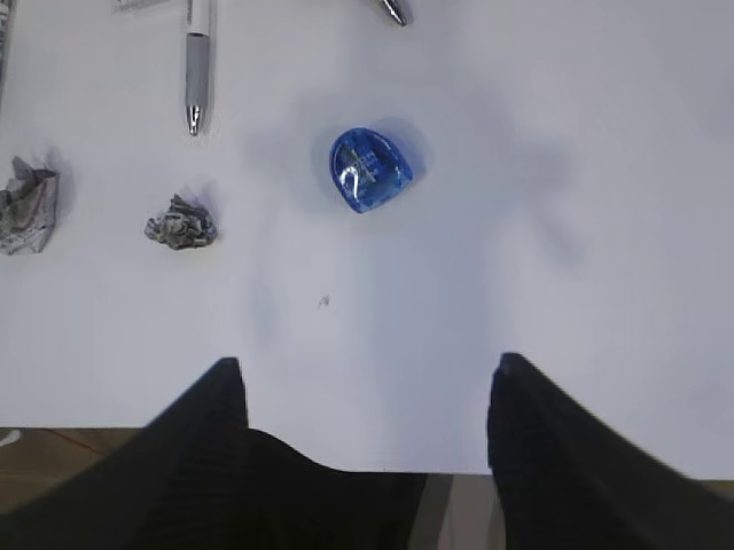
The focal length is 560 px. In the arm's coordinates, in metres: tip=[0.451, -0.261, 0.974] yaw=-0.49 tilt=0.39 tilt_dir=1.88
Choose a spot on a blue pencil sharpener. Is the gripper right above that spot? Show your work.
Blue pencil sharpener: at (371, 171)
Going straight down, the gripper lands at: (454, 249)
Gap right in the picture ≈ -0.041 m
Gap up in the picture ≈ 0.041 m
Picture right, in the arm's axes = (cos(yaw), sin(yaw)) = (cos(-0.49), sin(-0.49)) = (0.882, -0.471)
Picture up, in the arm's axes = (-sin(yaw), cos(yaw)) = (0.471, 0.882)
Move = gap right × picture right + gap up × picture up = -0.041 × (0.882, -0.471) + 0.041 × (0.471, 0.882) = (-0.017, 0.055) m
New position = tip + move = (0.451, -0.261) + (-0.017, 0.055) = (0.434, -0.206) m
Distance to move = √((-0.017)² + 0.055²) = 0.058 m
Lined up (within 0.02 m)? 0.058 ≥ 0.02, so no
